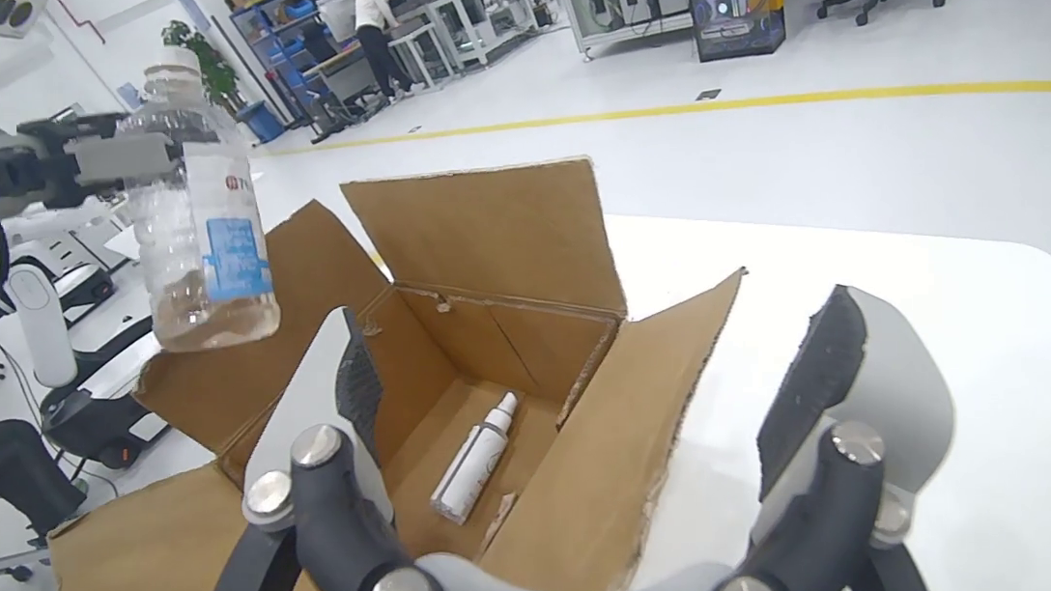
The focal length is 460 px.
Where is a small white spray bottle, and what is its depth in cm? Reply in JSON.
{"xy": [477, 462], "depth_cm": 46.1}
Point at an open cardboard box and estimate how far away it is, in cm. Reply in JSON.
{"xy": [489, 254], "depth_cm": 40.2}
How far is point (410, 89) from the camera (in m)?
5.418
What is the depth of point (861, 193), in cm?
153.4
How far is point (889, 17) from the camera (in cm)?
253.3
